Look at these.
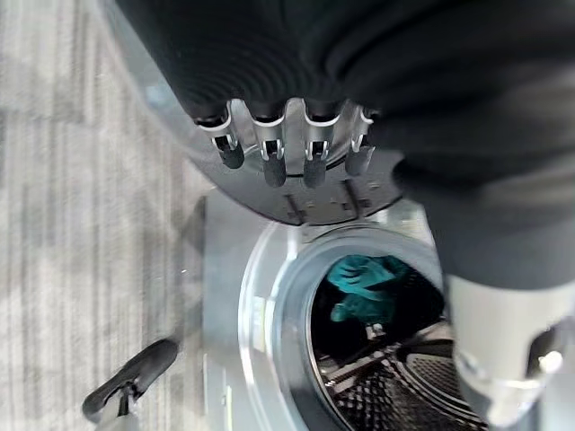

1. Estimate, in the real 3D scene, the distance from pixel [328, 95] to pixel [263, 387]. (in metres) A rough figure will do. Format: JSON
{"answer_m": 0.51}
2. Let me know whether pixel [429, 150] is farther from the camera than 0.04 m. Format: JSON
{"answer": true}
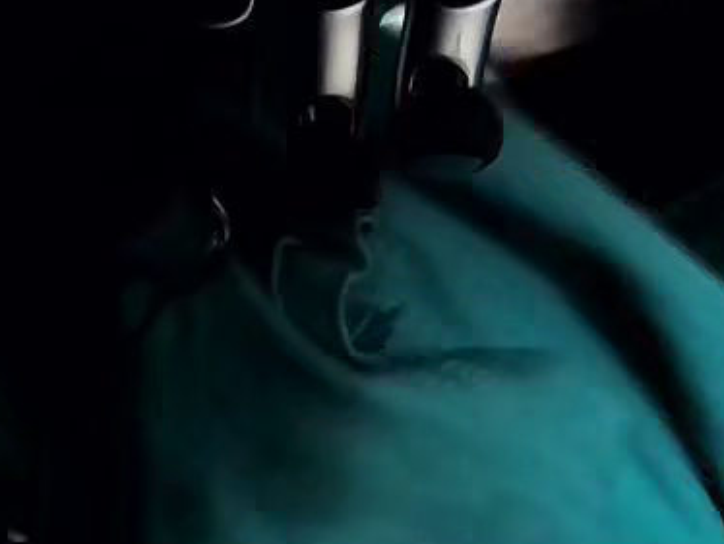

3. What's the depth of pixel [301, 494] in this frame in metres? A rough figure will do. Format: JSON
{"answer_m": 0.09}
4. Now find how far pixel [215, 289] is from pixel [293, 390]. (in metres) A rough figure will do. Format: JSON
{"answer_m": 0.02}
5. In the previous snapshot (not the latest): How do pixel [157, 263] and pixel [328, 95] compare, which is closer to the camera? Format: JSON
{"answer": "pixel [328, 95]"}
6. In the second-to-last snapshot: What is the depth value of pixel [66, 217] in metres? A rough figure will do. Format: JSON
{"answer_m": 0.48}
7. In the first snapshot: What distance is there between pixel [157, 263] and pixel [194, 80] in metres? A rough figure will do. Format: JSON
{"answer_m": 0.58}
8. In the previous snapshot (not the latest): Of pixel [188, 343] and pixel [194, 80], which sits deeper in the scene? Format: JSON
{"answer": "pixel [188, 343]"}
